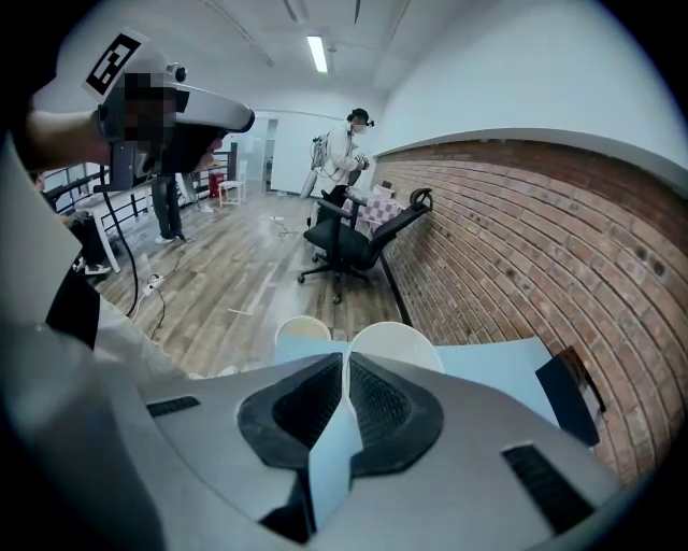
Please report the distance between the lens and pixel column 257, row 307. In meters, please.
1.123 m
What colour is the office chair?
The office chair is black.
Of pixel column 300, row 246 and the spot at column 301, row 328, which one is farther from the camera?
pixel column 300, row 246
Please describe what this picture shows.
A wide-angle view from a gripper shows its jaws in front of round, pale containers on a light blue surface, with a black office chair, a brick-patterned wall and people in a wood-floored room beyond.
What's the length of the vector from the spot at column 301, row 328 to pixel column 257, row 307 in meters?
0.481 m
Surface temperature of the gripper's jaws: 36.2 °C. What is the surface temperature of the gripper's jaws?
36.2 °C
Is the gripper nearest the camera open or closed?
Closed on a thin object
